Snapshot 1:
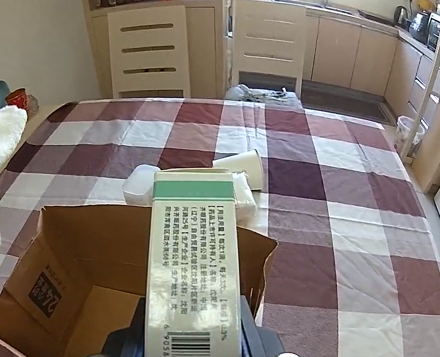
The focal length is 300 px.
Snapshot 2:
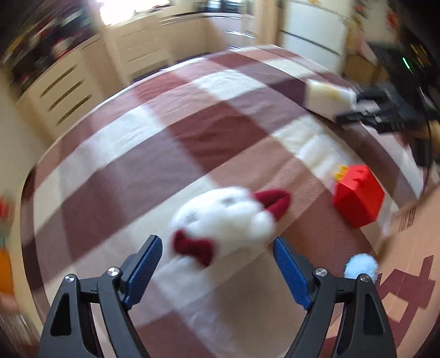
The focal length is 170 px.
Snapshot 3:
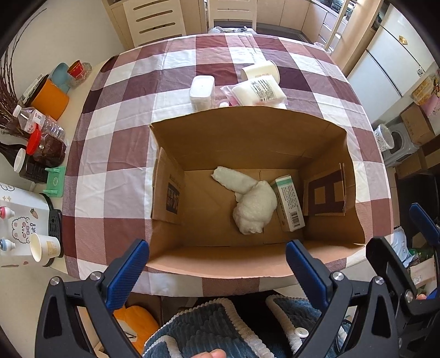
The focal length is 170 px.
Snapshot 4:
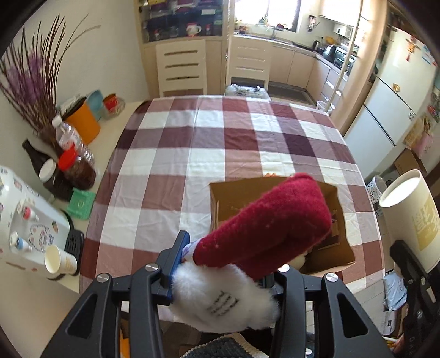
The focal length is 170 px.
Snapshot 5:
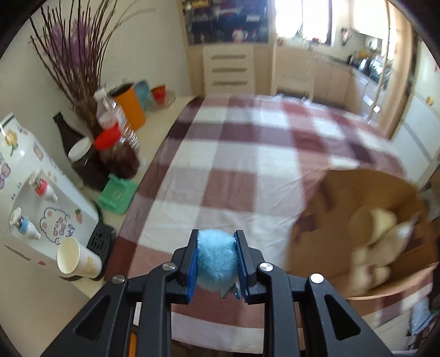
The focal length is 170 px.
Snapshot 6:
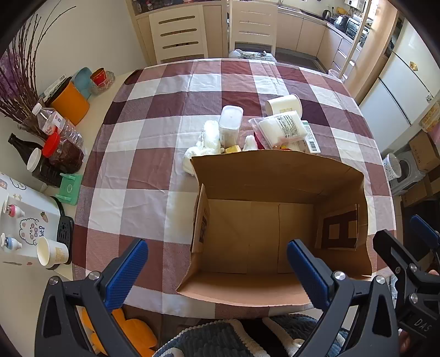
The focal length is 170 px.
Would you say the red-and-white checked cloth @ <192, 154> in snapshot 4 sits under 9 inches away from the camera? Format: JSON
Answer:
{"answer": false}
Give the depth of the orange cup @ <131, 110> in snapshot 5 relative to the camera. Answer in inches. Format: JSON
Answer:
{"answer_in": 18.3}
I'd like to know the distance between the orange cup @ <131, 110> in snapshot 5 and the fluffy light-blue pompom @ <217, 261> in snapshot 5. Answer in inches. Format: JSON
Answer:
{"answer_in": 21.7}
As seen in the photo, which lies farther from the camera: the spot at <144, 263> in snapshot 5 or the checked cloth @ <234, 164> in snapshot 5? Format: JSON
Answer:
{"answer": "checked cloth @ <234, 164> in snapshot 5"}
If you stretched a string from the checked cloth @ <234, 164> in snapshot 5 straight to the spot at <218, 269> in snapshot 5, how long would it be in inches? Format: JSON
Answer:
{"answer_in": 10.7}
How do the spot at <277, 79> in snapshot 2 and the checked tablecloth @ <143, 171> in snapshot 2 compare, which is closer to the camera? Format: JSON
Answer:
{"answer": "checked tablecloth @ <143, 171> in snapshot 2"}
